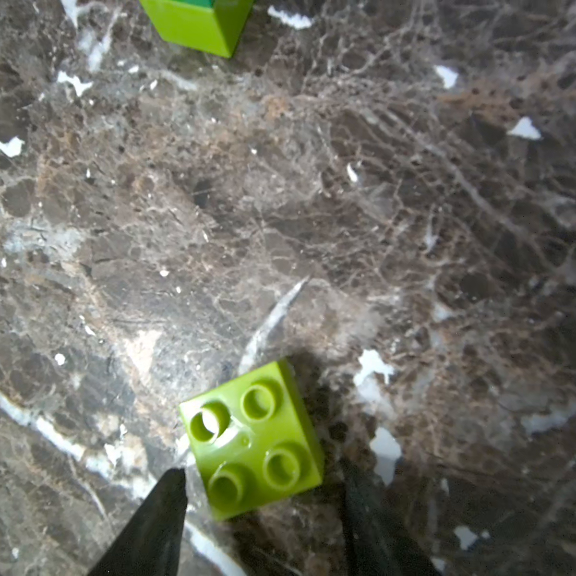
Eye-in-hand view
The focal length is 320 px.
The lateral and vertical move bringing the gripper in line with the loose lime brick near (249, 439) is 0.4 centimetres to the left and 1.5 centimetres up.
